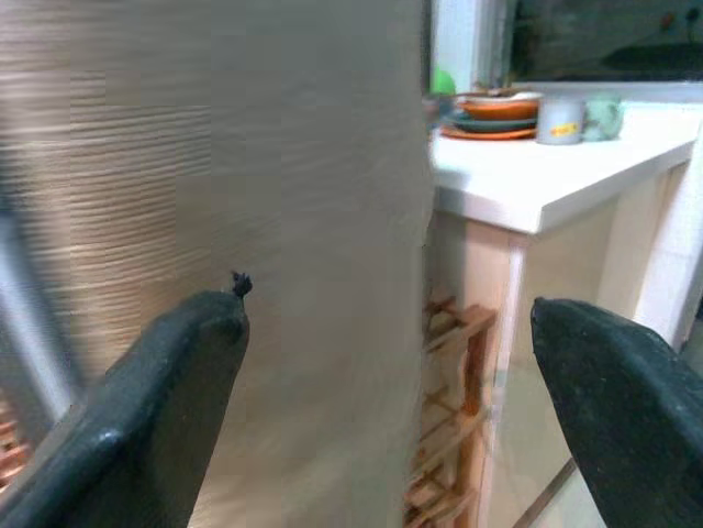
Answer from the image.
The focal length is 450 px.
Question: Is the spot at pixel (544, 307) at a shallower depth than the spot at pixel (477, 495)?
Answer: Yep.

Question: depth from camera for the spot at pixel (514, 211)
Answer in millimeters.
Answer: It's about 512 millimeters away.

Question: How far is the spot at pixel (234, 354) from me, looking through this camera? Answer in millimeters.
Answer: 92 millimeters or so.

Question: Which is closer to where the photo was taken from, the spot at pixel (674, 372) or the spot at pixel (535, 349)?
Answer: The spot at pixel (674, 372), by the look of it.

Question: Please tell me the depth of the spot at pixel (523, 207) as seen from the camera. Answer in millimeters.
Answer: I'd say 504 millimeters.

